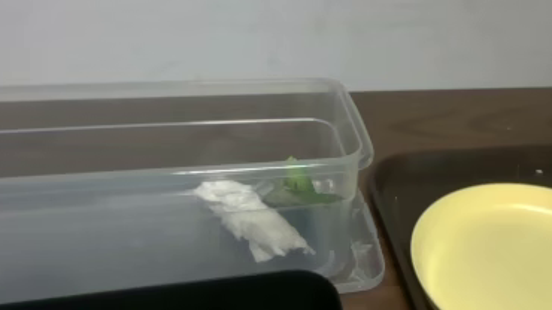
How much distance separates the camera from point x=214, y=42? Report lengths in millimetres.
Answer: About 582 millimetres.
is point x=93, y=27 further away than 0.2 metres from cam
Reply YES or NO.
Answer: YES.
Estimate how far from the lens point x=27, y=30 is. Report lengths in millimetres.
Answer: It's roughly 573 millimetres from the lens.
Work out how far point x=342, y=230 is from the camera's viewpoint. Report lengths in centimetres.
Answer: Around 31.2 centimetres.
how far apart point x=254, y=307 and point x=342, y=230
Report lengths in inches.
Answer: Best guess: 2.9 inches.
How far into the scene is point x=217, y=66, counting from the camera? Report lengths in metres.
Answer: About 0.595 metres.
